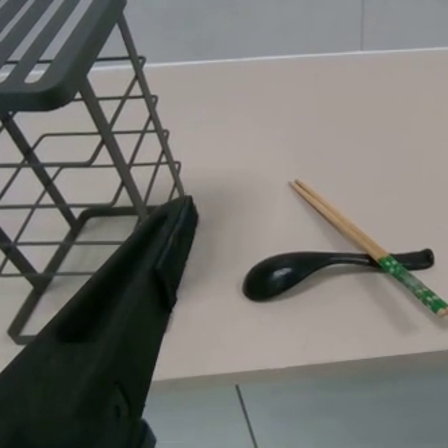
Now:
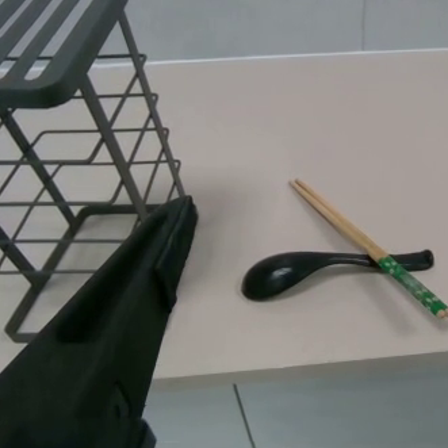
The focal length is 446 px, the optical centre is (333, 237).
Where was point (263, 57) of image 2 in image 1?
[262, 58]
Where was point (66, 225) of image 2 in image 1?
[68, 227]
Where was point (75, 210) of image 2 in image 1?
[76, 212]
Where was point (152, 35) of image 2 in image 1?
[150, 37]
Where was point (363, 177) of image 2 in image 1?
[363, 177]
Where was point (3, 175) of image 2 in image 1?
[4, 178]
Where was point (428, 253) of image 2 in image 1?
[428, 252]
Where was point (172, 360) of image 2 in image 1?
[172, 361]
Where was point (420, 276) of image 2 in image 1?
[420, 275]
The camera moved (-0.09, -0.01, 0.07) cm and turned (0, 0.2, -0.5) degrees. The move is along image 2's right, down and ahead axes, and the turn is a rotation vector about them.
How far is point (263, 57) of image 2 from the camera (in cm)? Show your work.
In image 1: (262, 58)
Lens distortion: small
With the camera's turn undone = (262, 58) rotated by (0, -0.2, 0.5) degrees = (262, 57)
Shift in x = 262 - 263 = -1 px, too small to triangulate
Depth by eye ≈ 75.3 cm
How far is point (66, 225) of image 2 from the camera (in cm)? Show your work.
In image 1: (68, 227)
Lens distortion: small
With the camera's turn undone = (68, 227) rotated by (0, -0.2, 0.5) degrees = (66, 225)
Shift in x = 66 - 66 = 0 px, too small to triangulate
Depth by eye ≈ 42.7 cm
